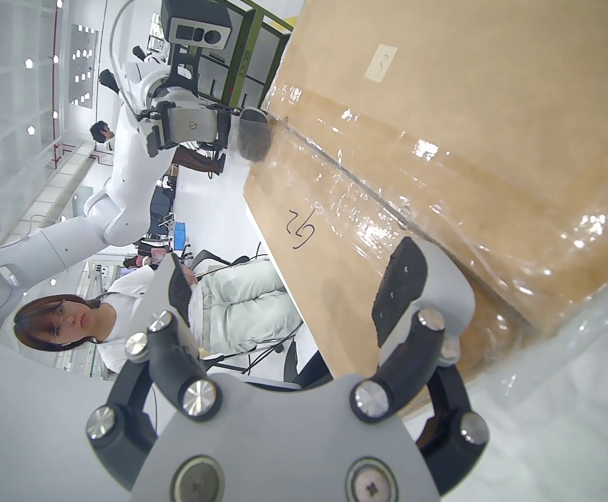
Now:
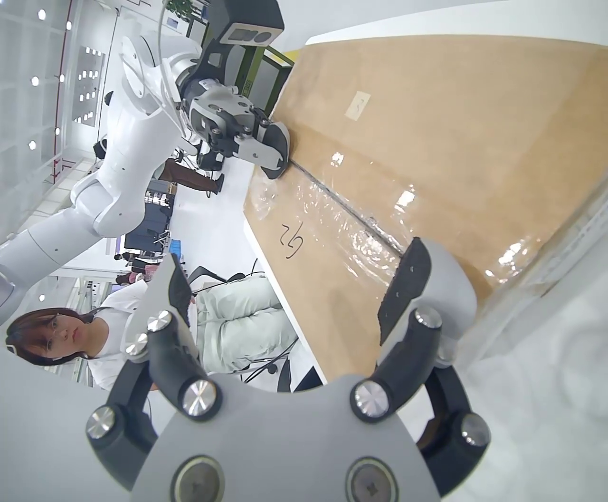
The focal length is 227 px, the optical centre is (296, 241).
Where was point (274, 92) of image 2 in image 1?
[275, 62]
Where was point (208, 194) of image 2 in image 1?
[210, 175]
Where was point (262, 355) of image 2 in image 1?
[269, 337]
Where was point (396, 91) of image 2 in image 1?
[429, 36]
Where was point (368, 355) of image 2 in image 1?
hidden
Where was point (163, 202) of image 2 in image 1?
[166, 185]
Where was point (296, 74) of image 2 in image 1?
[297, 30]
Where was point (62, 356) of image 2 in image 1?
[71, 342]
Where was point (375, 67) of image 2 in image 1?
[398, 8]
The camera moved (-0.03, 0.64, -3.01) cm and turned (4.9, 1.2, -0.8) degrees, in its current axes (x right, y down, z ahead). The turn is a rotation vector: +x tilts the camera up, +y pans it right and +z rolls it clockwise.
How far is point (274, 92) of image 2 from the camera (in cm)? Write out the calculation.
Match in image 1: (275, 62)
Lens distortion: too large to triangulate
Depth: about 174.6 cm
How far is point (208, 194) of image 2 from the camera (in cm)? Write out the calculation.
Match in image 1: (210, 175)
Lens distortion: small
With the camera's turn undone = (210, 175) rotated by (-4.9, -1.2, 0.8) degrees = (207, 194)
Parallax in x = 207 - 208 = -1 px, too small to triangulate
Depth: about 366.5 cm
